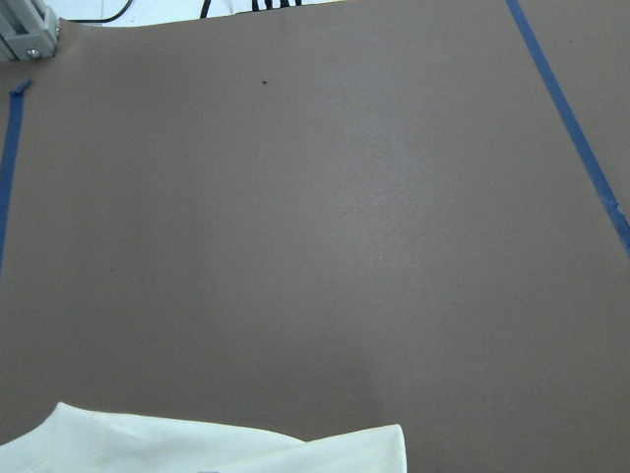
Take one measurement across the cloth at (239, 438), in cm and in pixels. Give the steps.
Actual span: about 20.4 cm
Opposite edges: (19, 438), (403, 438)
Apparent span = 403 - 19 = 384 px
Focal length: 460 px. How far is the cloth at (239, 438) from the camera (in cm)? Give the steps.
Depth = focal length * actual span / apparent span = 460 * 20.4 / 384 = 24.4 cm
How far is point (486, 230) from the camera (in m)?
0.293
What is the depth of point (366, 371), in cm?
25.5
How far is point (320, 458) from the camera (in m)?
0.233
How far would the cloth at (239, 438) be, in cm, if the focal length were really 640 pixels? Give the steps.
Depth = focal length * actual span / apparent span = 640 * 20.4 / 384 = 34.0 cm
